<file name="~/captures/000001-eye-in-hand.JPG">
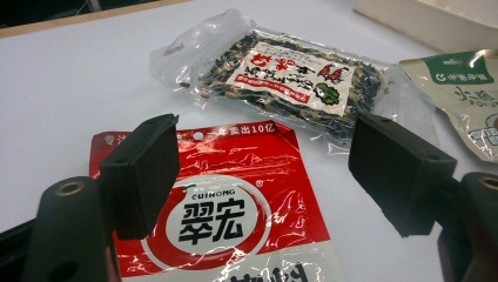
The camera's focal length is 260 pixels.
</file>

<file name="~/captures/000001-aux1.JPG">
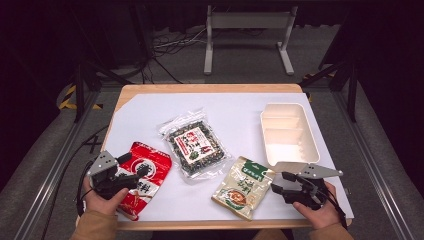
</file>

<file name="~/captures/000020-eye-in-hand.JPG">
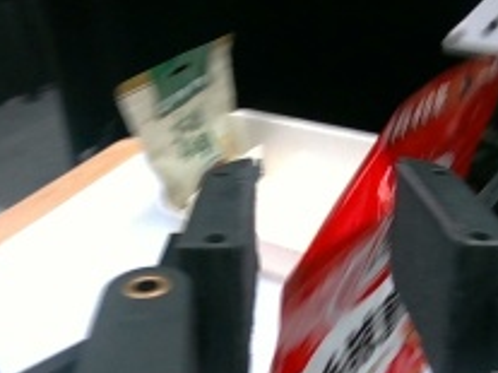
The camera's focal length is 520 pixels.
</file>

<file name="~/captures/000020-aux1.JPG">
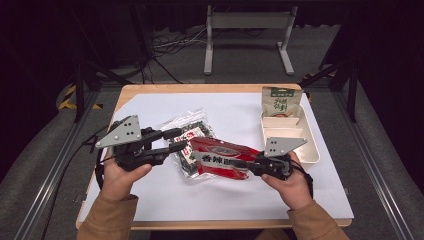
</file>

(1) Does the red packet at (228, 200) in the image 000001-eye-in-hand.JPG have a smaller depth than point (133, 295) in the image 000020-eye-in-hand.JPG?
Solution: No.
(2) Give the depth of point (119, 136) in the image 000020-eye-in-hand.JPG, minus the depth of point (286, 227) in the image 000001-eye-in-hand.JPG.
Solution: 1.458 metres.
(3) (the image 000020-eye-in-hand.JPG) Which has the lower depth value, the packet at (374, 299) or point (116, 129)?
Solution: The packet at (374, 299).
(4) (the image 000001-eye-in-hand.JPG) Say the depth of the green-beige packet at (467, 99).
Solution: 0.281 metres.
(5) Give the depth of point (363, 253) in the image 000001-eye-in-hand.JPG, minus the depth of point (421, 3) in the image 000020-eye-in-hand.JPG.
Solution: -0.646 metres.
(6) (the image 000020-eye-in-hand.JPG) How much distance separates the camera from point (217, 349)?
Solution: 0.086 metres.
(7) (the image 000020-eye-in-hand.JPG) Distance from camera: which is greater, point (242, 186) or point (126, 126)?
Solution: Point (126, 126).
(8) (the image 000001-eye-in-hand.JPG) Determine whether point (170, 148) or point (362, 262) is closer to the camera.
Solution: Point (170, 148).
